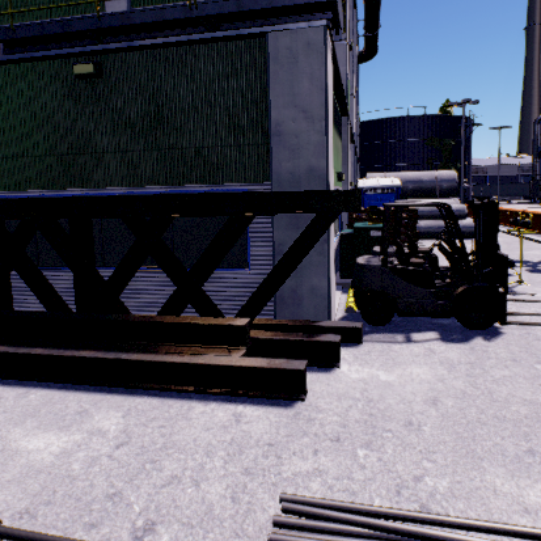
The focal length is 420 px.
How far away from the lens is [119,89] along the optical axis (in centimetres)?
753

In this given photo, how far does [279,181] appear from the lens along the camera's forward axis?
698 cm

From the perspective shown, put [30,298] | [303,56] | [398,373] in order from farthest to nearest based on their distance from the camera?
[30,298]
[303,56]
[398,373]

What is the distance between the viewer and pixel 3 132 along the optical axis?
27.0 ft

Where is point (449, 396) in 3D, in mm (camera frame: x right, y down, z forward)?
(2129, 1467, 5034)

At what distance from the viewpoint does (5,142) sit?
824 centimetres

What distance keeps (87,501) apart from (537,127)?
310 ft

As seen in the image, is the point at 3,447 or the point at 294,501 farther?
the point at 3,447

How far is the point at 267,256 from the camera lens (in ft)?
24.5

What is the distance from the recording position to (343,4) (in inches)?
489

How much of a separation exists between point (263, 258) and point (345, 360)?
2.35 metres

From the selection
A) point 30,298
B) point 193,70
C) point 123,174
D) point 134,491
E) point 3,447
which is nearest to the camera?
point 134,491

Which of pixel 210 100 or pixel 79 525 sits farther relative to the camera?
pixel 210 100

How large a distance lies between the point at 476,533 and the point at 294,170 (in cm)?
530

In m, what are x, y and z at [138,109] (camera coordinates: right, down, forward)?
(-2.41, -2.97, 7.52)

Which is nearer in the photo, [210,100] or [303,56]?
[303,56]

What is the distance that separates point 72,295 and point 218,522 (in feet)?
21.3

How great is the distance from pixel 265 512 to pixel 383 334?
174 inches

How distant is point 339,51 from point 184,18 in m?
5.27

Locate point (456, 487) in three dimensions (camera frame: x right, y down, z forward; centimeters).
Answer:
(152, 176, 353)

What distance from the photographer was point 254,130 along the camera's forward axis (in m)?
7.12

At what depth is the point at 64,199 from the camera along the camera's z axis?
684 cm

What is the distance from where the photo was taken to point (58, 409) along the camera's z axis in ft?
16.7
